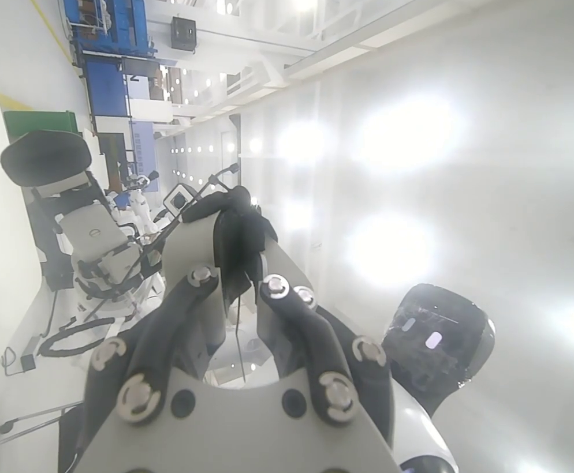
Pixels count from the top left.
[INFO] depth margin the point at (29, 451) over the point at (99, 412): 1.0m
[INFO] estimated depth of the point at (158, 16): 3.7m
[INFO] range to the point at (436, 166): 2.6m
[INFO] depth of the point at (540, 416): 2.5m
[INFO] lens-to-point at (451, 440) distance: 3.1m
